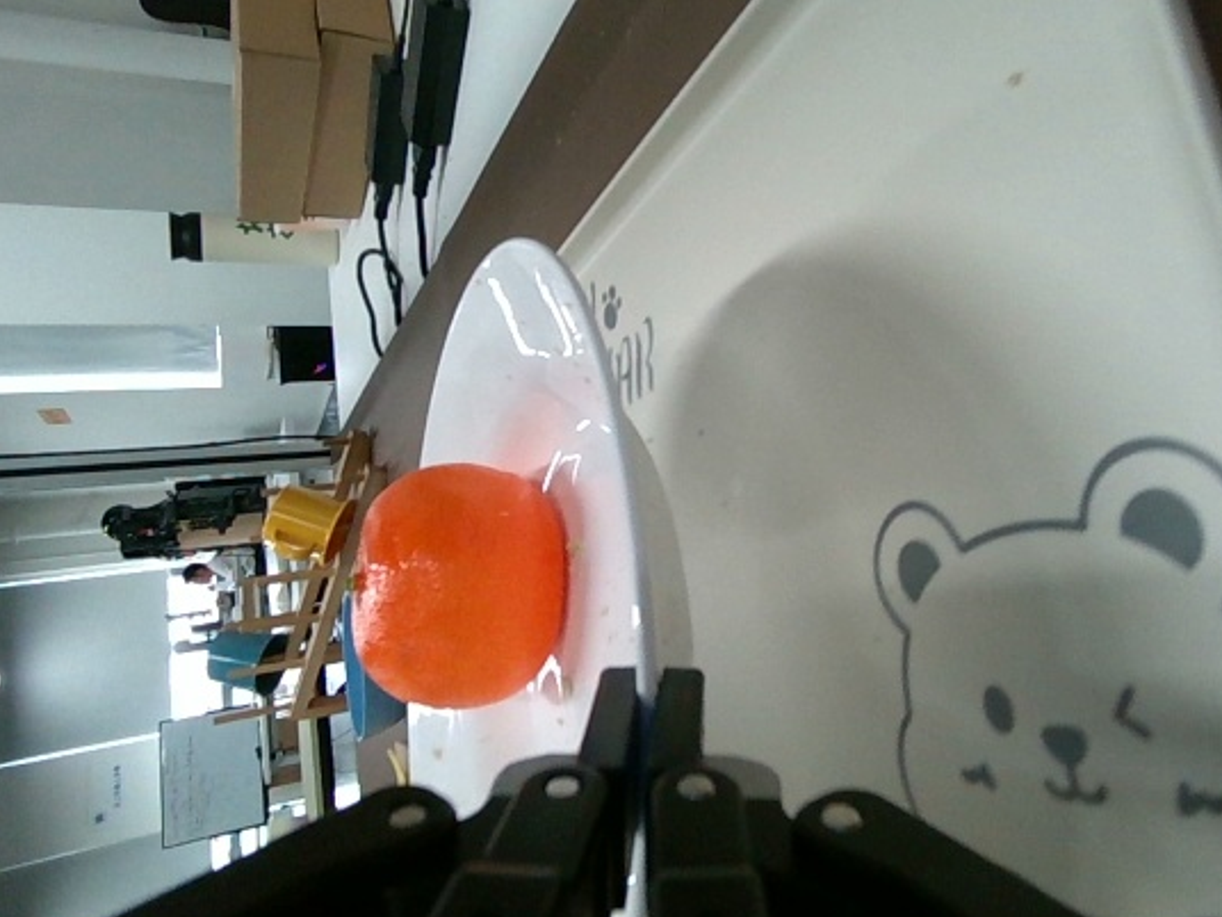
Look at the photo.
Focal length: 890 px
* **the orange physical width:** 6 cm
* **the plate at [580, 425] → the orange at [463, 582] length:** 5 cm
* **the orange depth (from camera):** 23 cm
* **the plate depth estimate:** 24 cm
